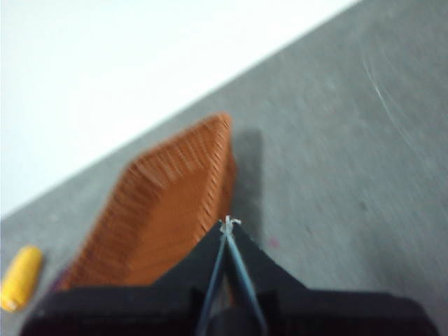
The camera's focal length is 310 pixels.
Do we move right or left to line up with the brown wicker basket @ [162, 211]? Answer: Left
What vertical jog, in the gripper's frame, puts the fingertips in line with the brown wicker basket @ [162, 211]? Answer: Down 14.5 centimeters
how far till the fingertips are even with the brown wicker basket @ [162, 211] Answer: 28.5 centimeters
